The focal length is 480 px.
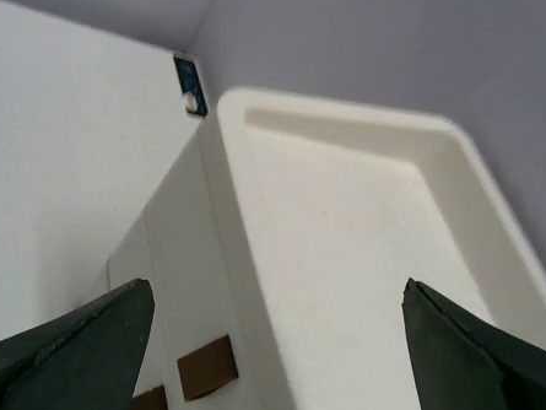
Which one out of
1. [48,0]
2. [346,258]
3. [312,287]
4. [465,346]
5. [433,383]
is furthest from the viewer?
[48,0]

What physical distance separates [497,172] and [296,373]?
22.8 centimetres

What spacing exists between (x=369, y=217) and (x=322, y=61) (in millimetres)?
259

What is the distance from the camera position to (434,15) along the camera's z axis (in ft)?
1.281

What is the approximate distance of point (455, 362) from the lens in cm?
9.7

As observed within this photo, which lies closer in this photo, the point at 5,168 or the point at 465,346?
the point at 465,346

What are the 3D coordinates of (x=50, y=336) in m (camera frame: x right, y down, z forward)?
(-0.044, 0.026, 0.096)

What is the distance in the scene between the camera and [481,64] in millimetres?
352

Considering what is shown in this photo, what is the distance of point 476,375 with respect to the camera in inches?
3.36

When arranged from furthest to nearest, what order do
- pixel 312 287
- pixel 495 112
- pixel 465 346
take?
pixel 495 112 → pixel 312 287 → pixel 465 346

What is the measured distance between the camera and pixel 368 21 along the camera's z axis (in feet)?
1.472

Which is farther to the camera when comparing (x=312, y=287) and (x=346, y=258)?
(x=346, y=258)

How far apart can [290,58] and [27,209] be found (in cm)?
30.6

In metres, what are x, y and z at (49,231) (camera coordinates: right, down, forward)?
(-0.197, 0.024, 0.432)

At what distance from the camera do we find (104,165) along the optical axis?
50.7 centimetres

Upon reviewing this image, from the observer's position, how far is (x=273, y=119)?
0.896 ft

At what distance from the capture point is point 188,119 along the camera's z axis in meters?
0.620

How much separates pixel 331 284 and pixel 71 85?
431 mm

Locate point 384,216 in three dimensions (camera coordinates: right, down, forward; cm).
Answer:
(6.9, 0.7, 29.4)

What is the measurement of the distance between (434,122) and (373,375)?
194mm

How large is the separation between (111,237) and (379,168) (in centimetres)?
27.2

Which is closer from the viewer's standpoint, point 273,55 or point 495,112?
point 495,112

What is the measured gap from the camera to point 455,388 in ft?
0.316
